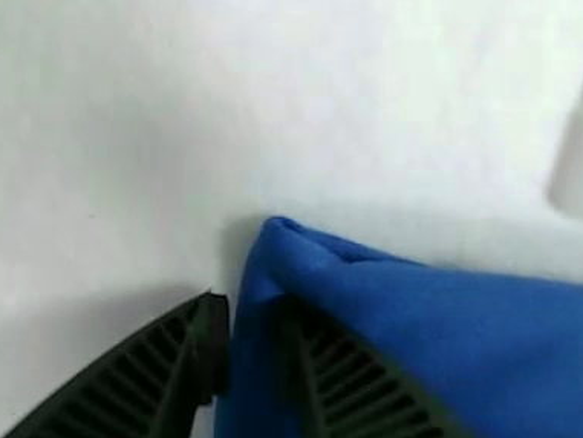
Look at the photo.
Question: For this image, determine the depth of the surface at <31, 253>. [inches] A rough figure will do.
Answer: 5 inches

Question: If I drew a straight line from the surface at <31, 253> to the blue shirt at <505, 388>, how long would it be in inches? A rough figure will do.
Answer: 4 inches

Question: What is the Euclidean distance between the surface at <482, 351> and the surface at <325, 29> in inches? A rough figure will do.
Answer: 3 inches

Question: Depth reading at the surface at <268, 331> in inches? A rough figure will do.
Answer: 5 inches

Question: How far from the camera would you say the blue shirt at <505, 388> is in inches? A rough figure will do.
Answer: 5 inches

Question: How far from the surface at <268, 331> is the surface at <213, 40> in inches? A rough figure will do.
Answer: 2 inches

Question: The surface at <482, 351> closer than 4 inches to the lens?
Answer: No

